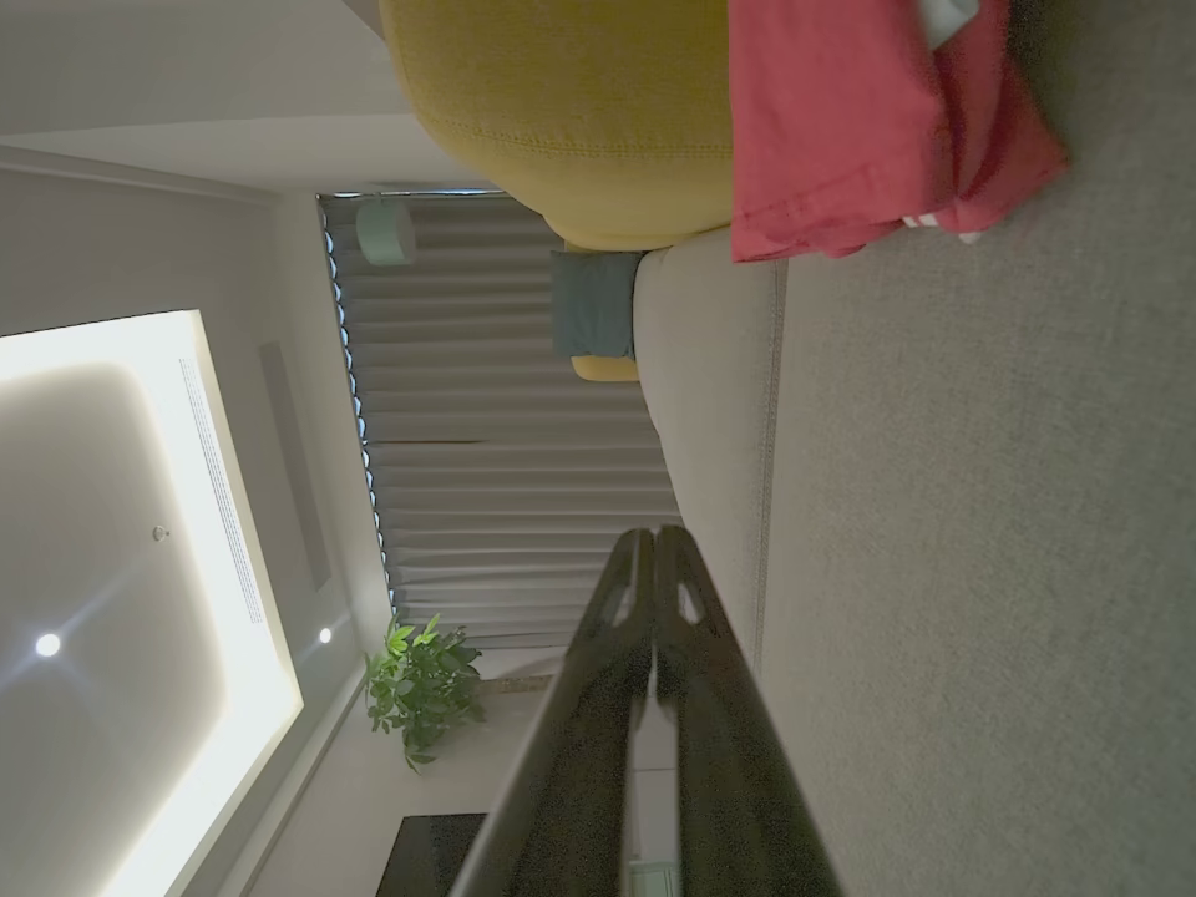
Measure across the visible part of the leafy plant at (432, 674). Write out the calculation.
True size ≈ 66.6 cm
Edge pixels: (372, 724), (466, 647)
Apparent size = √((466 - 372)² + (724 - 647)²) = 122 px
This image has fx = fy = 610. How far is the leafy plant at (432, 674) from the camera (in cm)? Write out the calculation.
Distance from the camera = focal length × true size / apparent size = 610 × 66.6 / 122 = 333.0 cm
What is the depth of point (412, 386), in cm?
374.5
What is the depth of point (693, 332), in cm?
90.0
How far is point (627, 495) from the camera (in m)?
4.07
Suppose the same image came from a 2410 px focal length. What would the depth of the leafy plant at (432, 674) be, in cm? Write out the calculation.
Distance from the camera = focal length × true size / apparent size = 2410 × 66.6 / 122 = 1315.6 cm
